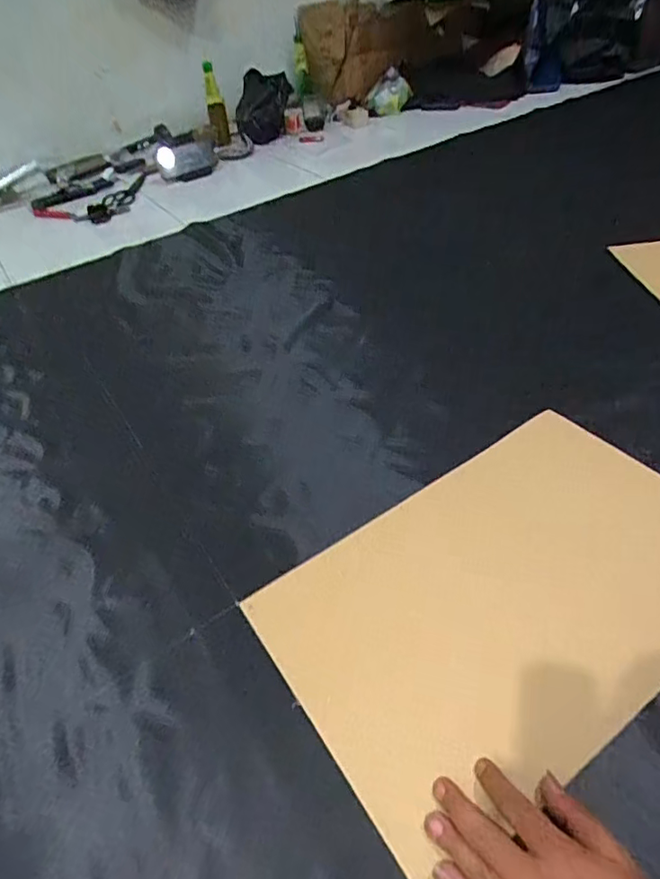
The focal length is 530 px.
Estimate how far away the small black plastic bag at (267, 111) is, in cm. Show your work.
Endpoints: (270, 74), (255, 145)
Real span ≈ 20.9 cm
Span in the image = √((270 − 255)² + (145 − 74)²) = 73 px
Depth = focal length × real span ÷ span in the image = 530 × 20.9 ÷ 73 = 151.7 cm
